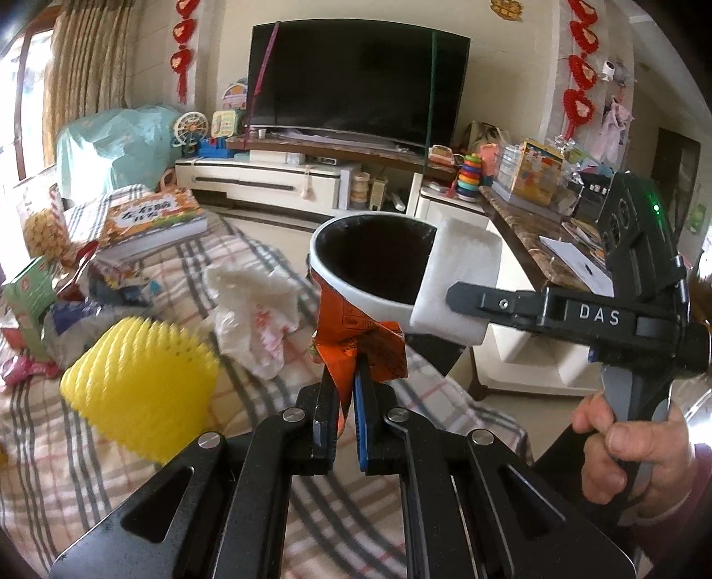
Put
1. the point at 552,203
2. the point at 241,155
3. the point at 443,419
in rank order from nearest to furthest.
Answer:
the point at 443,419 < the point at 552,203 < the point at 241,155

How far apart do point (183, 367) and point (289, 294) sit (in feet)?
0.300

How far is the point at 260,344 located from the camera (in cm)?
17.9

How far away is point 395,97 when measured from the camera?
111.4 cm

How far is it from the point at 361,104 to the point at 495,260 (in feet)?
4.624

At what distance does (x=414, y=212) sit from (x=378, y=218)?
1.077m

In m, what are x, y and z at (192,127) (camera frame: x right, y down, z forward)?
(-0.994, -1.100, 1.380)

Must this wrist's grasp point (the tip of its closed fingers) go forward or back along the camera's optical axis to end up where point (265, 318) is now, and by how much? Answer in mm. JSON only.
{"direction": "forward", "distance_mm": 54}

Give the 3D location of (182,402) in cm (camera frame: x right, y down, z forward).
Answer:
(-8.4, 5.7, 11.8)

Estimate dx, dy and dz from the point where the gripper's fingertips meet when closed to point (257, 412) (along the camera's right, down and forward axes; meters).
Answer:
(-0.053, 0.039, 0.024)

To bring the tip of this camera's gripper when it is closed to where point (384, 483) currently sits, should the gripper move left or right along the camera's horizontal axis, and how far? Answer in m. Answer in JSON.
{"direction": "right", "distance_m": 0.025}

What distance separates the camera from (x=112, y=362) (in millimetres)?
100

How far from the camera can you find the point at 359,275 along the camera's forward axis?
0.386 m

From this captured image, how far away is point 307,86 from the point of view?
1.190 m

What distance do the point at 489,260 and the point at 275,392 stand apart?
16.6cm

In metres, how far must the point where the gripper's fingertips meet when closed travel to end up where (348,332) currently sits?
0.027

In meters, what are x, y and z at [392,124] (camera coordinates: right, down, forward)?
(0.259, -0.875, 1.211)

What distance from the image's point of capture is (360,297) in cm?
23.0

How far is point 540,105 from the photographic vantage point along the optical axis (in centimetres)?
101.0

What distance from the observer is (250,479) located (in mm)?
51

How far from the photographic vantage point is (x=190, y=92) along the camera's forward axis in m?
1.365

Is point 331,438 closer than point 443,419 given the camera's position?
Yes

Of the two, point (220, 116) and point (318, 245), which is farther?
point (220, 116)

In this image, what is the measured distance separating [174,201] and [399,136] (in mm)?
1243

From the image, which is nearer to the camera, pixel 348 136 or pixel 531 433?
pixel 531 433

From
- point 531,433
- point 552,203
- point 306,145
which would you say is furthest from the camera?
point 306,145
